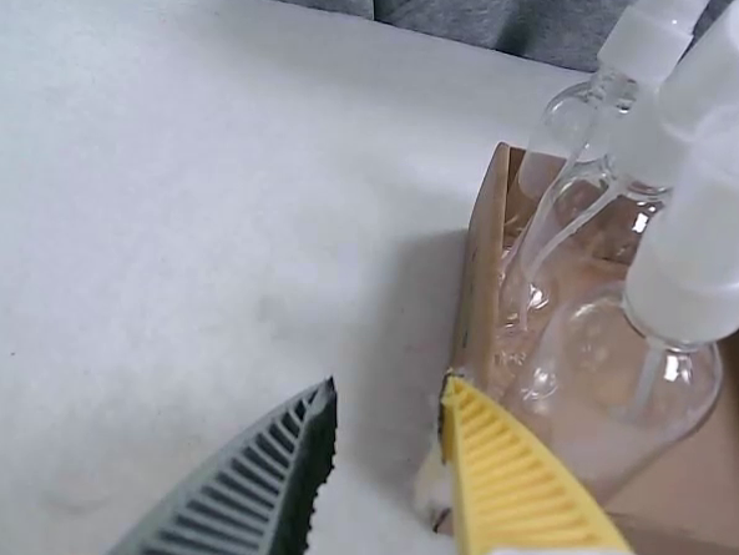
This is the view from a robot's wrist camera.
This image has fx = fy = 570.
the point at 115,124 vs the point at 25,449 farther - the point at 115,124
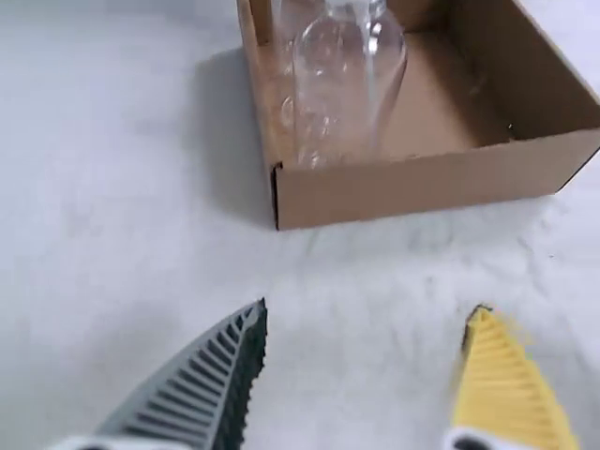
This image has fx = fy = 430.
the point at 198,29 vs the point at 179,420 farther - the point at 198,29
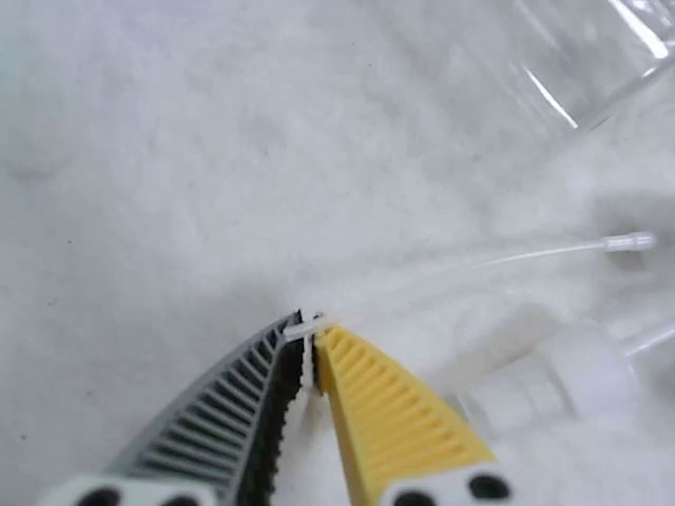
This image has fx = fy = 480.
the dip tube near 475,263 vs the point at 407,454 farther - the dip tube near 475,263
